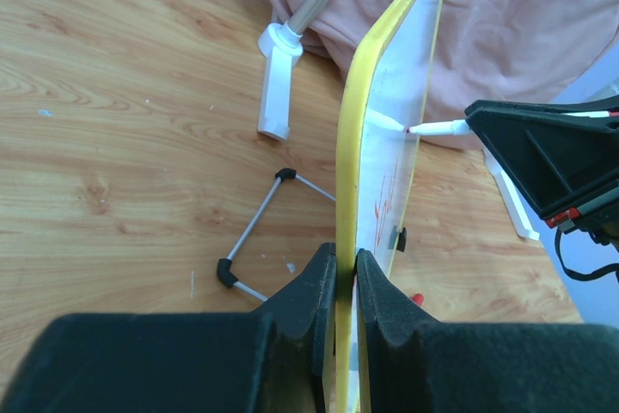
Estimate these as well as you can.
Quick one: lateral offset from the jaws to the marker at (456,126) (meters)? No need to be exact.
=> Right by 0.07 meters.
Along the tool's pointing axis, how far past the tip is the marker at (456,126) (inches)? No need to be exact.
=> 5 inches.
